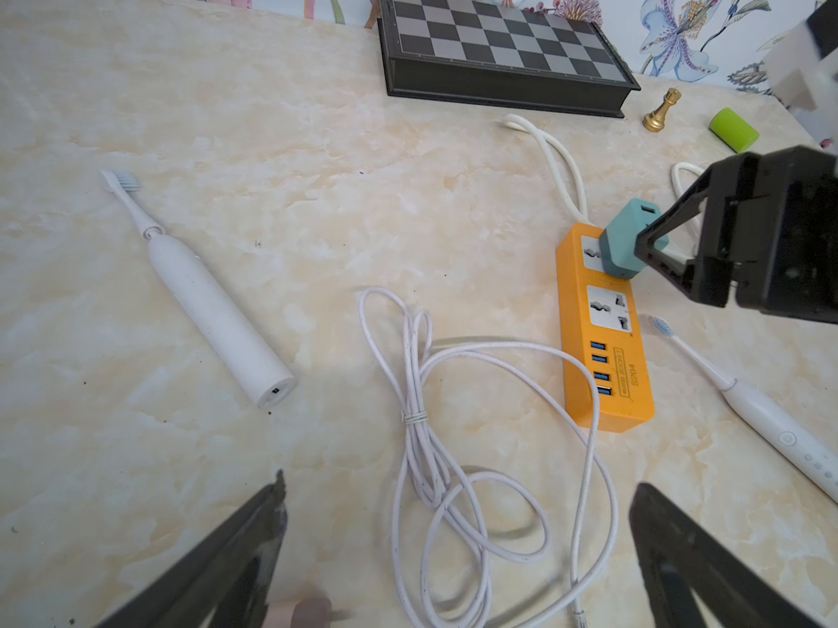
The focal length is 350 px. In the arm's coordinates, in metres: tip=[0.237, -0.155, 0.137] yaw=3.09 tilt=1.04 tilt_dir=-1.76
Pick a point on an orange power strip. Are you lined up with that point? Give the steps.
Orange power strip: pixel (602, 341)
Spot straight below the gripper: (411, 524)
Error right in the picture ≈ 0.126 m
Error up in the picture ≈ 0.106 m
Picture right, in the arm's axes = (cos(yaw), sin(yaw)) = (cos(3.09), sin(3.09)) = (-0.999, 0.052)
Picture up, in the arm's axes = (-sin(yaw), cos(yaw)) = (-0.052, -0.999)
Move = error right * picture right + error up * picture up = 0.126 * (-0.999, 0.052) + 0.106 * (-0.052, -0.999) = (-0.131, -0.099) m
Target = tip + move = (0.237, -0.155) + (-0.131, -0.099) = (0.106, -0.254) m
Distance to move = sqrt((-0.131)^2 + (-0.099)^2) = 0.164 m
Lined up (within 0.02 m)? 0.164 >= 0.02, so no
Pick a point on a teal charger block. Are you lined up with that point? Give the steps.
Teal charger block: pixel (619, 260)
Spot straight below the gripper: (411, 524)
Error right in the picture ≈ 0.143 m
Error up in the picture ≈ 0.164 m
Picture right, in the arm's axes = (cos(yaw), sin(yaw)) = (cos(3.09), sin(3.09)) = (-0.999, 0.052)
Picture up, in the arm's axes = (-sin(yaw), cos(yaw)) = (-0.052, -0.999)
Move = error right * picture right + error up * picture up = 0.143 * (-0.999, 0.052) + 0.164 * (-0.052, -0.999) = (-0.151, -0.156) m
Target = tip + move = (0.237, -0.155) + (-0.151, -0.156) = (0.086, -0.311) m
Distance to move = sqrt((-0.151)^2 + (-0.156)^2) = 0.217 m
Lined up (within 0.02 m)? 0.217 >= 0.02, so no
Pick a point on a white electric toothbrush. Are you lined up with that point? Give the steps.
White electric toothbrush: pixel (267, 380)
Spot straight below the gripper: (411, 524)
Error right in the picture ≈ -0.088 m
Error up in the picture ≈ 0.066 m
Picture right, in the arm's axes = (cos(yaw), sin(yaw)) = (cos(3.09), sin(3.09)) = (-0.999, 0.052)
Picture up, in the arm's axes = (-sin(yaw), cos(yaw)) = (-0.052, -0.999)
Move = error right * picture right + error up * picture up = -0.088 * (-0.999, 0.052) + 0.066 * (-0.052, -0.999) = (0.084, -0.071) m
Target = tip + move = (0.237, -0.155) + (0.084, -0.071) = (0.321, -0.226) m
Distance to move = sqrt(0.084^2 + (-0.071)^2) = 0.110 m
Lined up (within 0.02 m)? 0.110 >= 0.02, so no
